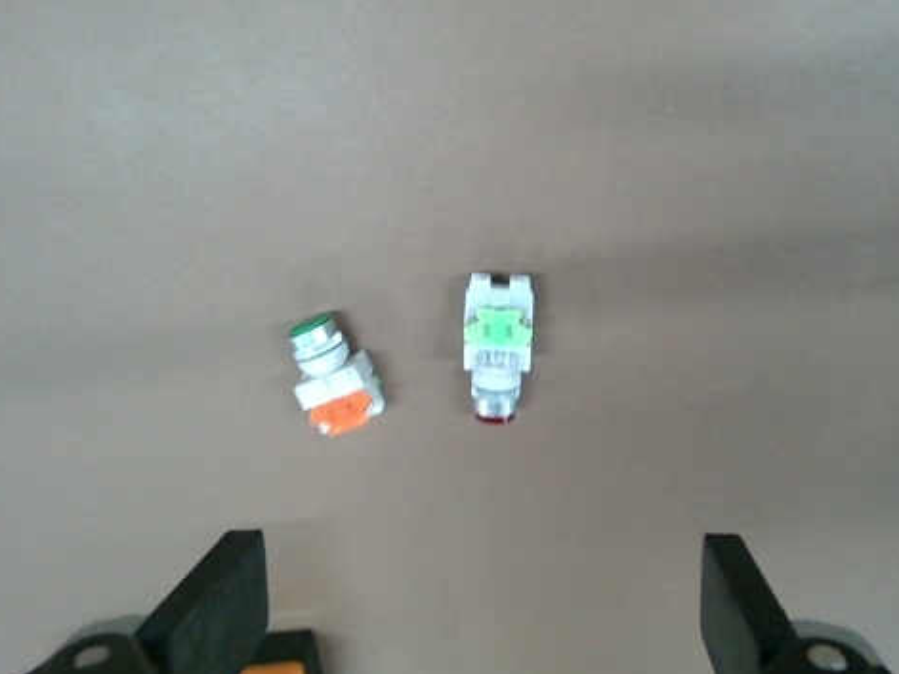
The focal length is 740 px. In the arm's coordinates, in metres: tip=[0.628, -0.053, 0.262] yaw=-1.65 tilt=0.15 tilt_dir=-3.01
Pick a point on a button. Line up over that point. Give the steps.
Button: at (499, 338)
Spot straight below the gripper: (496, 309)
Gap right in the picture: about 0.000 m
Gap up in the picture: about -0.016 m
Picture right, in the arm's axes = (cos(yaw), sin(yaw)) = (cos(-1.65), sin(-1.65)) = (-0.079, -0.997)
Picture up, in the arm's axes = (-sin(yaw), cos(yaw)) = (0.997, -0.079)
Move = gap right * picture right + gap up * picture up = 0.000 * (-0.079, -0.997) + (-0.016) * (0.997, -0.079) = (-0.016, 0.001) m
New position = tip + move = (0.628, -0.053) + (-0.016, 0.001) = (0.612, -0.052) m
Length of the move = sqrt((-0.016)^2 + 0.001^2) = 0.016 m
Lined up before moving (within 0.02 m)? 0.016 < 0.02, so yes
